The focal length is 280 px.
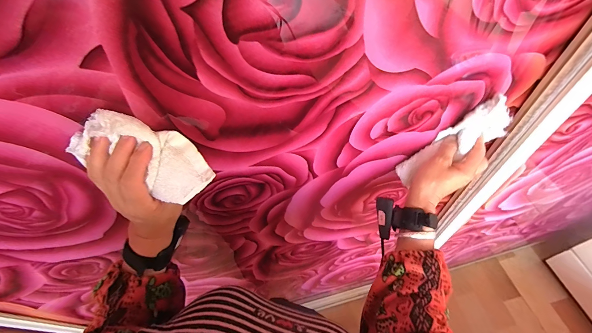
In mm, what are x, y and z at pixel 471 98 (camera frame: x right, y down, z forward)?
(263, -102, 418)

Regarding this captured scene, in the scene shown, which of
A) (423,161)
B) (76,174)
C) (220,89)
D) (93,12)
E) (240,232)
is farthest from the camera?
(240,232)

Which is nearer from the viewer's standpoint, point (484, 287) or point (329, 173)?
point (329, 173)

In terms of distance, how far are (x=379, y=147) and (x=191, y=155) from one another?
295 mm

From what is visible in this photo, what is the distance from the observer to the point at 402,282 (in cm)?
40.9

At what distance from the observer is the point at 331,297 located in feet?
4.49

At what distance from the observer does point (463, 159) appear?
17.75 inches

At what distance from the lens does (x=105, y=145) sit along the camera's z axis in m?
0.29

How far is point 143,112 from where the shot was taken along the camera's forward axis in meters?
0.30

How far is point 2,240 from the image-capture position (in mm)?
414

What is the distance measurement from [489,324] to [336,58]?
5.034 feet

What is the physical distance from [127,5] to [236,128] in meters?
0.16

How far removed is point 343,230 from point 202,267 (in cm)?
36.0

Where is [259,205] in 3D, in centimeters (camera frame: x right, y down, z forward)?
(-6.6, 7.1, 50.7)

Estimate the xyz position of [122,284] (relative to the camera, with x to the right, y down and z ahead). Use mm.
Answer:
(-231, 156, 371)

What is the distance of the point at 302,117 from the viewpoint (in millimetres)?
362

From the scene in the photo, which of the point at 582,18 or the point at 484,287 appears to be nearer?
the point at 582,18

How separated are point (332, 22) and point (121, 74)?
0.20 meters

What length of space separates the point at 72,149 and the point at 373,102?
1.145 feet

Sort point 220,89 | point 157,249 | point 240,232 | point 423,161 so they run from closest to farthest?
1. point 220,89
2. point 157,249
3. point 423,161
4. point 240,232

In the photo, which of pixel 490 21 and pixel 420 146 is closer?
pixel 490 21

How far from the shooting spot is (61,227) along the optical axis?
413mm

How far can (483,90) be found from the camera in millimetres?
408
